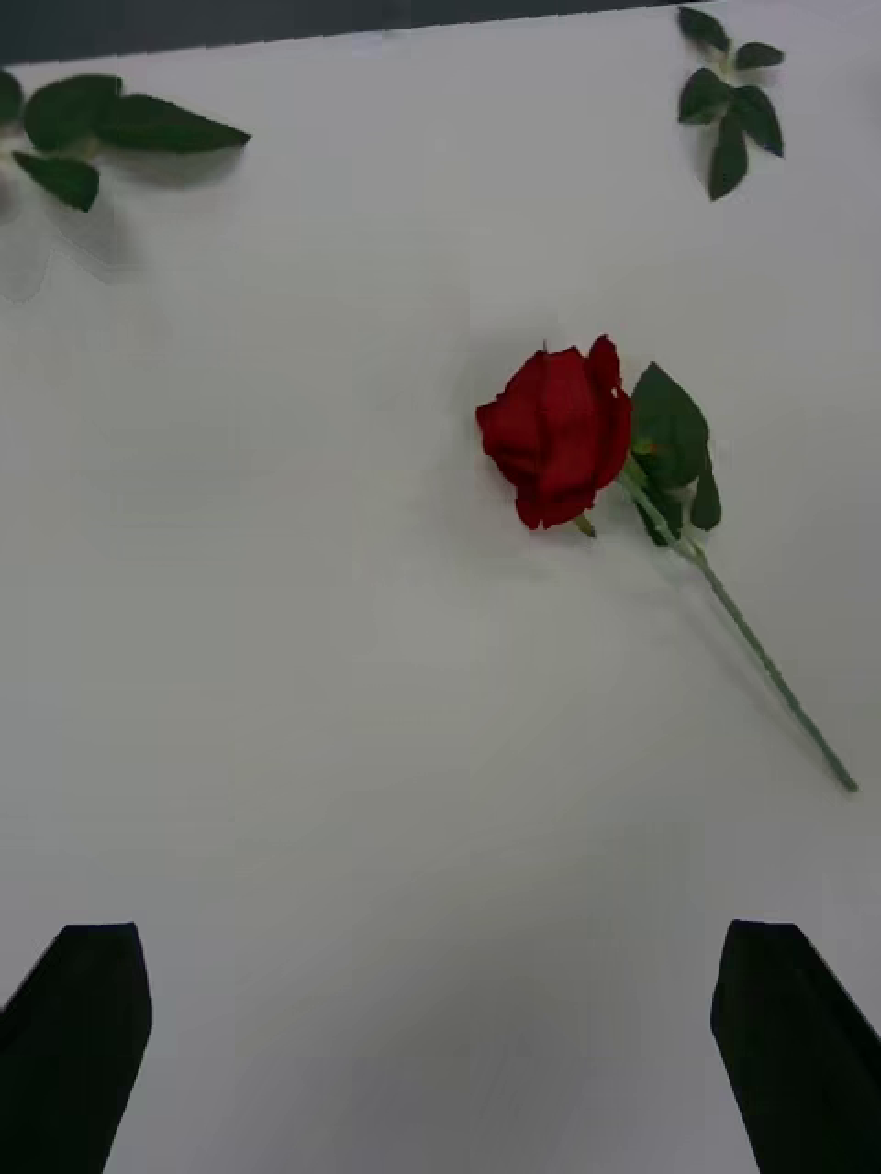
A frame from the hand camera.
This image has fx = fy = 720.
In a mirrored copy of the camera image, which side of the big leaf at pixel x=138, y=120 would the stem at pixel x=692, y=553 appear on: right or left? Left.
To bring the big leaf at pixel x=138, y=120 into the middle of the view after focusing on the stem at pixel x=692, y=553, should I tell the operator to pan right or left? Left.
